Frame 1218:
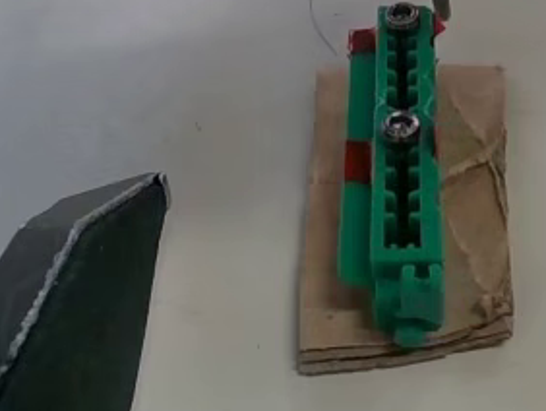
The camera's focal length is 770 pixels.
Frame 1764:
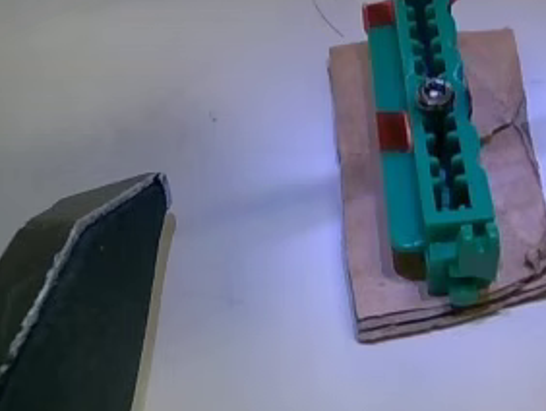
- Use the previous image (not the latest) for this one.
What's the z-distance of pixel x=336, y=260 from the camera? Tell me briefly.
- Close to 102 mm.
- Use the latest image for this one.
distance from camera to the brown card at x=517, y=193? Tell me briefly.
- Looks like 102 mm.
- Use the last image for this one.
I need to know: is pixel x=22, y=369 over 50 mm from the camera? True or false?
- true
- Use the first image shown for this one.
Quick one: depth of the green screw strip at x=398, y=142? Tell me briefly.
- Looks like 96 mm.
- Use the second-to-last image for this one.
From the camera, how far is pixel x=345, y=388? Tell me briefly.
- I'd say 94 mm.
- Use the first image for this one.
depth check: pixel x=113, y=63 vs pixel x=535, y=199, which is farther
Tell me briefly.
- Pixel x=113, y=63.
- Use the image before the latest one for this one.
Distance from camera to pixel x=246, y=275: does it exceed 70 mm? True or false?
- true
